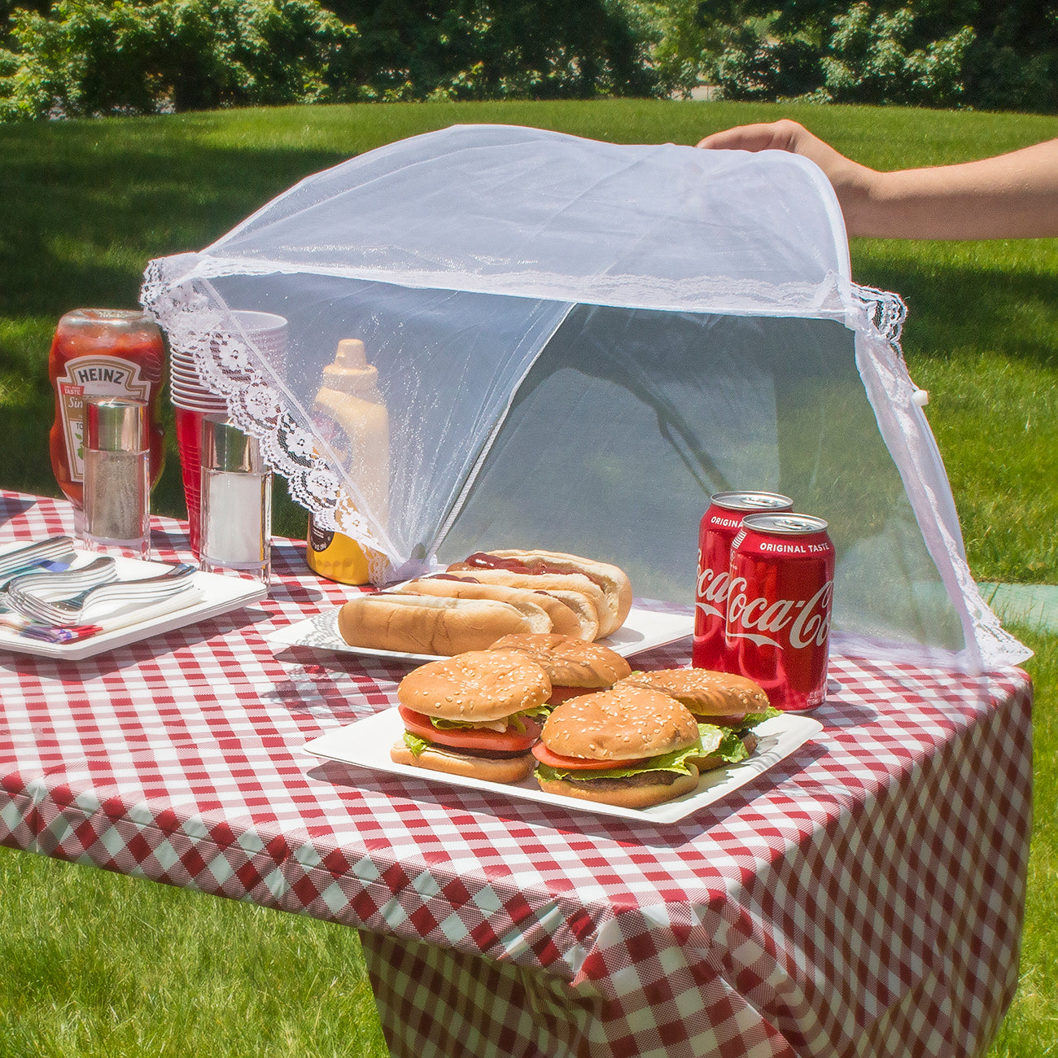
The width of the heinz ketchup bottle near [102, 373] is 0.1 m.
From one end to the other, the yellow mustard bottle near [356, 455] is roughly 0.2 m.
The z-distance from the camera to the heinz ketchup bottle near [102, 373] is 1.5 m.
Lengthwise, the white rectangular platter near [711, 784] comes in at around 0.3 m.
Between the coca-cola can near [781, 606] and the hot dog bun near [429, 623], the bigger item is the hot dog bun.
